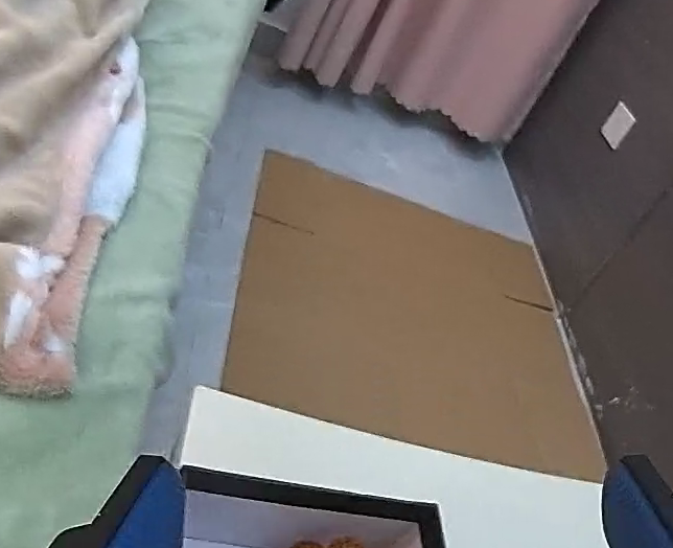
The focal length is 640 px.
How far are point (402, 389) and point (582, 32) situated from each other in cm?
116.4

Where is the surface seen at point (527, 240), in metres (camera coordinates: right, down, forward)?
(0.469, -0.085, 1.539)

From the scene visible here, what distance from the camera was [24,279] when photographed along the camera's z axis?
0.27 m

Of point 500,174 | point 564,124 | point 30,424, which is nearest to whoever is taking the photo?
point 30,424

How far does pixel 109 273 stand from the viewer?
1.159 ft

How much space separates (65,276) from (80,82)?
0.549 ft

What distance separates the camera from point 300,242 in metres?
1.18

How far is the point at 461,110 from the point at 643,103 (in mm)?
550

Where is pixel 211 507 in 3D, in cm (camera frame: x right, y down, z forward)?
(-4.8, 8.7, 22.8)

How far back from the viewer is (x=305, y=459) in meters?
0.31

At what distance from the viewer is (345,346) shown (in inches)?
40.54

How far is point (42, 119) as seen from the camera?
36.6 cm

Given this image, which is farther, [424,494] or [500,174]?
[500,174]

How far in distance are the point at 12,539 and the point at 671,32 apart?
1.46 m

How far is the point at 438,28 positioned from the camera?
1.53 meters

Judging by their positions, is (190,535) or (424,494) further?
(424,494)

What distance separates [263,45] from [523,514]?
4.963ft

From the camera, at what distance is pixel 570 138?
1.51 m

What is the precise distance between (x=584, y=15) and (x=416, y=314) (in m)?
0.97

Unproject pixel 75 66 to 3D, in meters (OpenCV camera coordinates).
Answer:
(-0.182, -0.143, 0.405)

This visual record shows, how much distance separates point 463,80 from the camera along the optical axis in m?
1.64

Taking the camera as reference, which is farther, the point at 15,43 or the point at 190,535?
the point at 15,43

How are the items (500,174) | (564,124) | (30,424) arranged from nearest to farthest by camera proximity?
1. (30,424)
2. (564,124)
3. (500,174)
